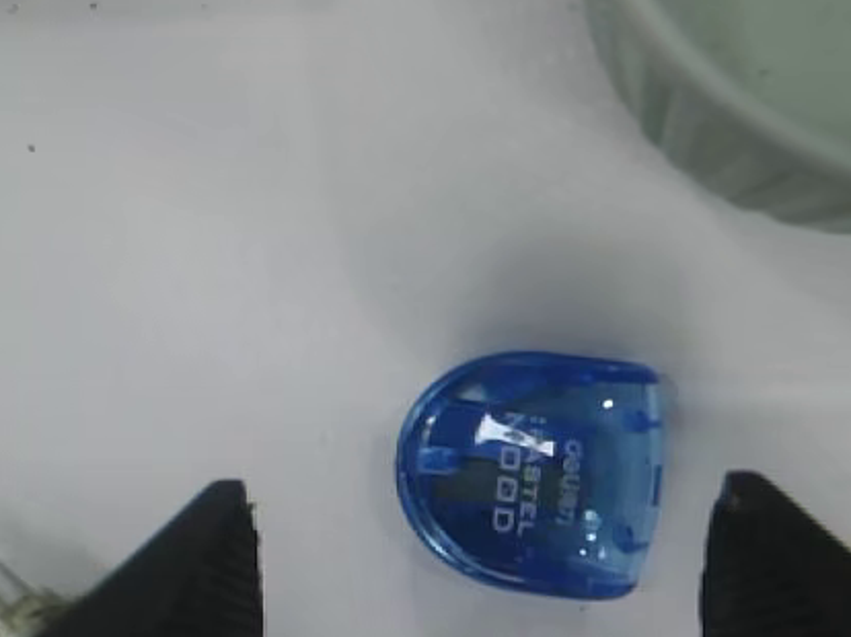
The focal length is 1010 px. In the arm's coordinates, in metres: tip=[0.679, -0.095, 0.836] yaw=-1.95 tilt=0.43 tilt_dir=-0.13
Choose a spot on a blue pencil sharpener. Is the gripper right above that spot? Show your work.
Blue pencil sharpener: pixel (529, 467)
Where the gripper would land: (494, 460)
Gap right in the picture ≈ 0.006 m
Gap up in the picture ≈ -0.001 m
Picture right, in the arm's axes = (cos(yaw), sin(yaw)) = (cos(-1.95), sin(-1.95)) = (-0.370, -0.929)
Picture up, in the arm's axes = (-sin(yaw), cos(yaw)) = (0.929, -0.370)
Move = gap right × picture right + gap up × picture up = 0.006 × (-0.370, -0.929) + (-0.001) × (0.929, -0.370) = (-0.003, -0.005) m
Target = tip + move = (0.679, -0.095) + (-0.003, -0.005) = (0.676, -0.100) m
Length of the move = √((-0.003)² + (-0.005)²) = 0.006 m
Lined up (within 0.02 m)? 0.006 < 0.02, so yes
